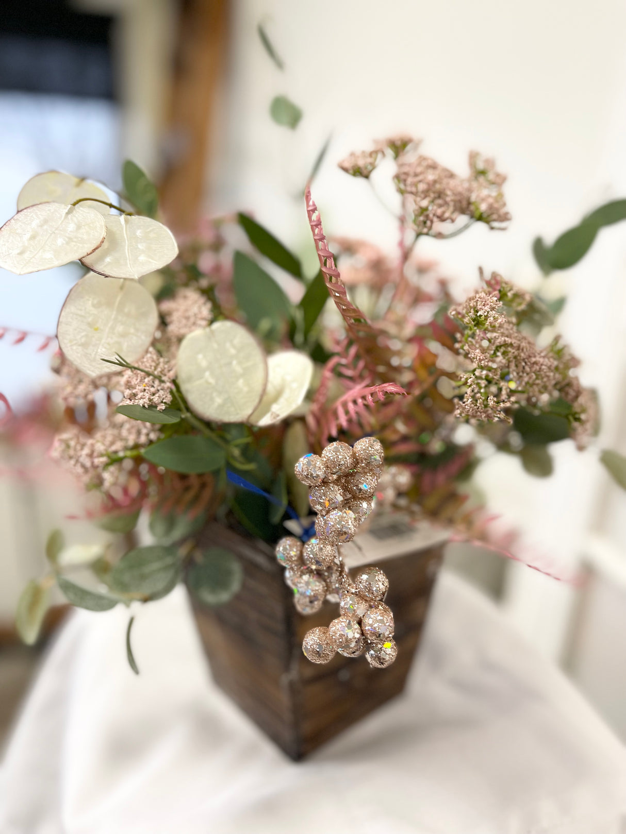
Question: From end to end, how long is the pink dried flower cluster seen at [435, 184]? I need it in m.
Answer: around 0.083 m

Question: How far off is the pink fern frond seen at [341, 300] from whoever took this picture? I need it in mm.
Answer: 304 mm.

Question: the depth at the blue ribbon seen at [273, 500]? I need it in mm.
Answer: About 365 mm.

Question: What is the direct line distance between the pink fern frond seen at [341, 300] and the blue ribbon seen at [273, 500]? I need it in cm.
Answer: ~11.4 cm

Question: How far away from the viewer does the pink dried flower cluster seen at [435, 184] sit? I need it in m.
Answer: Estimated at 0.349 m.

